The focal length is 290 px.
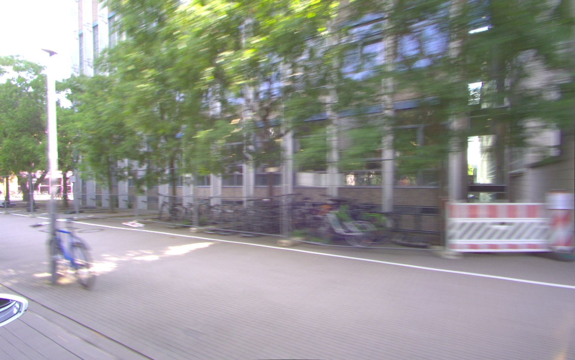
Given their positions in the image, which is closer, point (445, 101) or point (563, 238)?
point (445, 101)

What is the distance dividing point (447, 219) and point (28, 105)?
78.5 feet

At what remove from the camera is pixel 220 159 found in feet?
21.1

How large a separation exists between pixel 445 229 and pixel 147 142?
969cm

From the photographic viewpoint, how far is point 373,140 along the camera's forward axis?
4654mm

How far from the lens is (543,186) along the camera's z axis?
8.58 meters

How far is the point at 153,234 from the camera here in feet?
28.4

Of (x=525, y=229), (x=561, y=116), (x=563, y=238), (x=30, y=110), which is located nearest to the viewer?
(x=561, y=116)

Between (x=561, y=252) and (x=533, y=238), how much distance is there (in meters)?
2.51

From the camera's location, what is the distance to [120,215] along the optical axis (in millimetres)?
13999

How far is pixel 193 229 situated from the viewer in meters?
9.05

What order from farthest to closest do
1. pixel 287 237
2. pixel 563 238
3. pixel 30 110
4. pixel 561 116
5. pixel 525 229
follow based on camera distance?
pixel 30 110 → pixel 525 229 → pixel 287 237 → pixel 563 238 → pixel 561 116

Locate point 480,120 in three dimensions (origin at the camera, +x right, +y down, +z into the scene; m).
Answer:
(4.73, -1.54, 7.22)

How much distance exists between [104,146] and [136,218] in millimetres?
3424

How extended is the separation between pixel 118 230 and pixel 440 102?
9.70 metres

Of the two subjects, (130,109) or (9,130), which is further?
(9,130)

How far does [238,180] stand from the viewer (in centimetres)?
1872

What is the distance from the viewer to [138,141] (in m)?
9.75

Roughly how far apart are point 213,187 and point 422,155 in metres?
15.7

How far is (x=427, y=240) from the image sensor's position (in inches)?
302

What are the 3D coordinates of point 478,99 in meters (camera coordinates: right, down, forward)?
(3.07, -1.33, 4.73)

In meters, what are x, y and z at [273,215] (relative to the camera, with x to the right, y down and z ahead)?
(-0.46, 0.92, 9.54)

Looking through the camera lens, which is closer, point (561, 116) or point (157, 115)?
point (561, 116)
